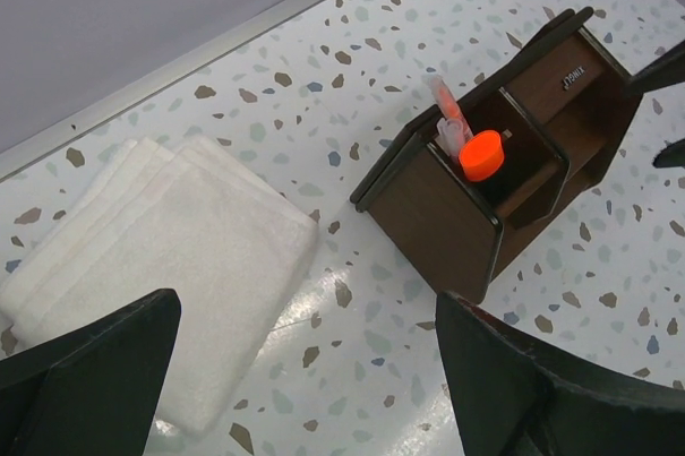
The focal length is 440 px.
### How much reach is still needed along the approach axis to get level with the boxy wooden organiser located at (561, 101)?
It's 20.1 centimetres.

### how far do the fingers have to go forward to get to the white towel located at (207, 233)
Approx. 14.6 centimetres.

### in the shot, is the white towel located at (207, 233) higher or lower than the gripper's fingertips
The white towel located at (207, 233) is higher in the shot.

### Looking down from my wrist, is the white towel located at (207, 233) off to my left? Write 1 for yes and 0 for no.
1

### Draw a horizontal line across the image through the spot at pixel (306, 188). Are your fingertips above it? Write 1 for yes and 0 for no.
0.

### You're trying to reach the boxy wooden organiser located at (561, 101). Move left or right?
From what I can see, right.

